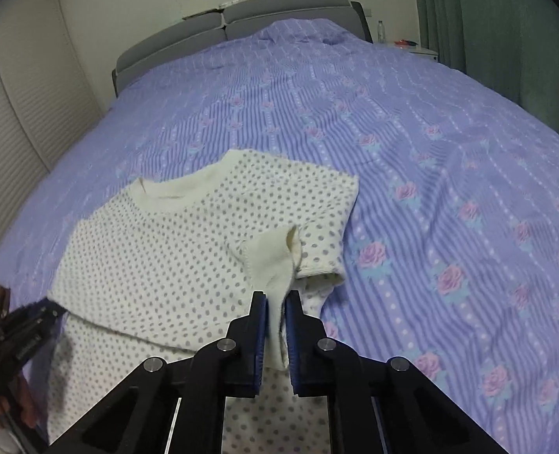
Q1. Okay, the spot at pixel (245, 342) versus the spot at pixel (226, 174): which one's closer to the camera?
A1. the spot at pixel (245, 342)

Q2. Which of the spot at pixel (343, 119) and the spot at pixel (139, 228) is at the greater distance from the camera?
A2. the spot at pixel (343, 119)

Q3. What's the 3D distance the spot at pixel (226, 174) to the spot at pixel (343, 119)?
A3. ~0.17 meters

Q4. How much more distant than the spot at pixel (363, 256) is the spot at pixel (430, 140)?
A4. ~0.07 meters

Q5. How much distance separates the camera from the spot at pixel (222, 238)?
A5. ~0.18 meters

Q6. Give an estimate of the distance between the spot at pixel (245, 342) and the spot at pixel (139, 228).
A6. ~0.19 meters

